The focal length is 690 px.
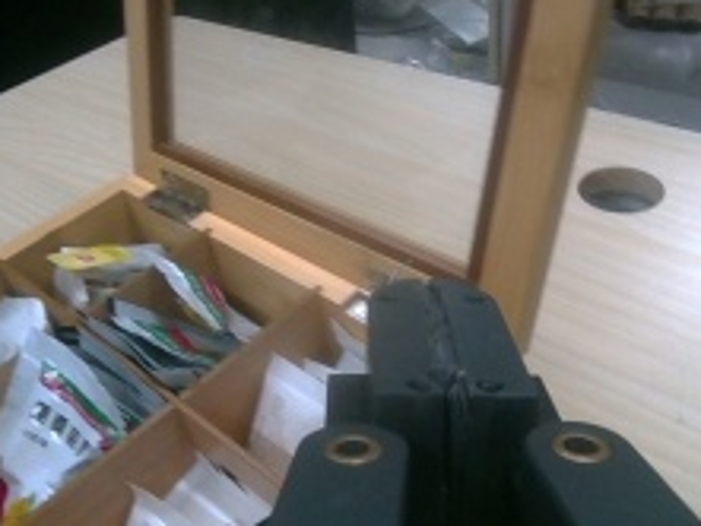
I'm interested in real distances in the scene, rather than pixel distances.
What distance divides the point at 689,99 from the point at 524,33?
1759mm

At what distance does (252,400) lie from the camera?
0.849 feet

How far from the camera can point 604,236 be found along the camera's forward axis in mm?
385

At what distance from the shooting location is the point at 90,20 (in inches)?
46.16

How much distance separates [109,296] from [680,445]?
24.1 cm

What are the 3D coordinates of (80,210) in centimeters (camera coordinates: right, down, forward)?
(-13.1, -2.5, 33.9)

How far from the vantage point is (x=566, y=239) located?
1.273ft

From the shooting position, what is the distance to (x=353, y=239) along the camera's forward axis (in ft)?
0.873

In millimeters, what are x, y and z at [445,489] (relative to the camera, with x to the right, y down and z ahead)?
(11, 26, 79)

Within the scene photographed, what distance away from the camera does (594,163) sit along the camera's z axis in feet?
1.454

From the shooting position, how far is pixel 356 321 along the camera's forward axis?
25.8 cm

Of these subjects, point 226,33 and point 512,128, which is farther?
point 226,33

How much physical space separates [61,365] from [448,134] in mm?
163

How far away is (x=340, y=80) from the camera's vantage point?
26.4 cm

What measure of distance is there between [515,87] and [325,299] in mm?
108

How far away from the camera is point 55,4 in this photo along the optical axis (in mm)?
1114

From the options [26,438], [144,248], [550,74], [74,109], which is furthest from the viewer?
[74,109]

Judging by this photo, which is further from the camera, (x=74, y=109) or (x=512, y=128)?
(x=74, y=109)

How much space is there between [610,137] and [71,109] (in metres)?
0.441

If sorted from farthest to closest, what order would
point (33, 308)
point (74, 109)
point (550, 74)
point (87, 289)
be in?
point (74, 109) → point (87, 289) → point (33, 308) → point (550, 74)

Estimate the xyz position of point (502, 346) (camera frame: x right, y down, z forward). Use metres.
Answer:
(0.020, 0.011, 0.090)

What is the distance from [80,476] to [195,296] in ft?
0.276
